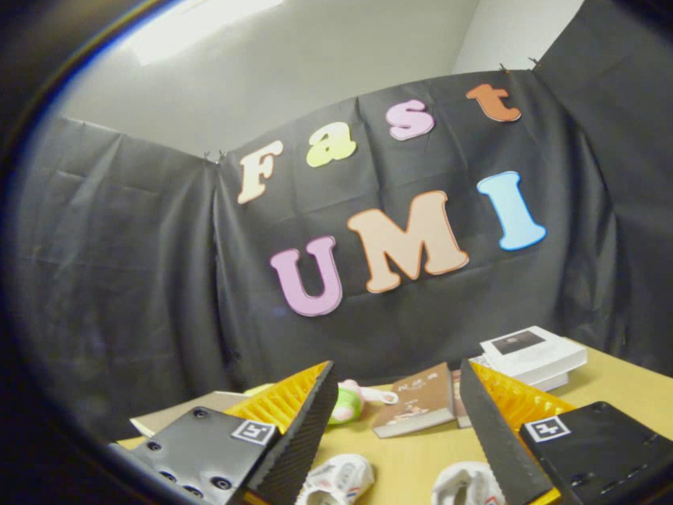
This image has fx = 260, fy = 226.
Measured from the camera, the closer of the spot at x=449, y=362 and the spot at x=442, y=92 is the spot at x=449, y=362.
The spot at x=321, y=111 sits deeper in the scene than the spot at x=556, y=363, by 1071 mm.
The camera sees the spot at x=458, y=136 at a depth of 968 mm.
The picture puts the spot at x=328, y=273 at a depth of 1062 mm.
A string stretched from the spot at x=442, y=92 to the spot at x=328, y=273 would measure 1205 mm.
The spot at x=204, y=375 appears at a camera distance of 905 mm.
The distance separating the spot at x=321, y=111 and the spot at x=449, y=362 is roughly 1623 mm.
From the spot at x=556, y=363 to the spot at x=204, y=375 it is 1206 mm.
